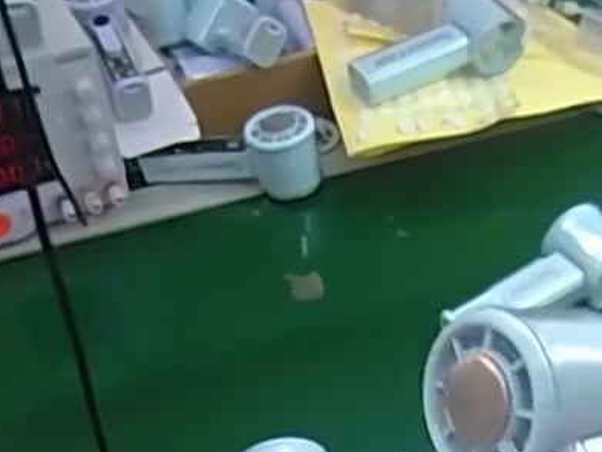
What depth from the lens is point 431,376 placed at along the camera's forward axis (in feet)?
0.984

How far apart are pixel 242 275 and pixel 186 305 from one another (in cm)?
5.7

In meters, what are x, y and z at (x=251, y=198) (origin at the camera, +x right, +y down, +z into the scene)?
(-0.041, -0.023, 0.773)

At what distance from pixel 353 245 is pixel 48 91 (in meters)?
0.288

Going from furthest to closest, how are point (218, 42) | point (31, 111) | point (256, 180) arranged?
1. point (218, 42)
2. point (256, 180)
3. point (31, 111)

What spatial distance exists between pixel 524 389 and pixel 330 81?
546mm

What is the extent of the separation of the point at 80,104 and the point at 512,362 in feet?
1.626

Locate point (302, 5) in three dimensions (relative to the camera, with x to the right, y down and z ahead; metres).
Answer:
(0.003, -0.219, 0.901)

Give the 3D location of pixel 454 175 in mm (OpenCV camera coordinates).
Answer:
(147, -49, 849)

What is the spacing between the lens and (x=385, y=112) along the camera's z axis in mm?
742

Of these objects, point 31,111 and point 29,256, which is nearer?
point 31,111

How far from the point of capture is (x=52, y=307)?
2.619ft

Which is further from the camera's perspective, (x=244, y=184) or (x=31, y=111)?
(x=244, y=184)

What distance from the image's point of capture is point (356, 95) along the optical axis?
2.504 ft

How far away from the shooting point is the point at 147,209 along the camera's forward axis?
0.771m

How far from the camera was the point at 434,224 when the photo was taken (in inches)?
33.21

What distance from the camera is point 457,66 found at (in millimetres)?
763

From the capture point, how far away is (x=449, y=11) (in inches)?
31.53

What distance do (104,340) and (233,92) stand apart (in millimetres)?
245

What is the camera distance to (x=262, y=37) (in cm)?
78.2

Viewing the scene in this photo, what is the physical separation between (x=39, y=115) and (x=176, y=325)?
22.5cm

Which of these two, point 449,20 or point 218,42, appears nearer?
point 449,20

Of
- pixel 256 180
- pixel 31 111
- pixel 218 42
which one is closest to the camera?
pixel 31 111
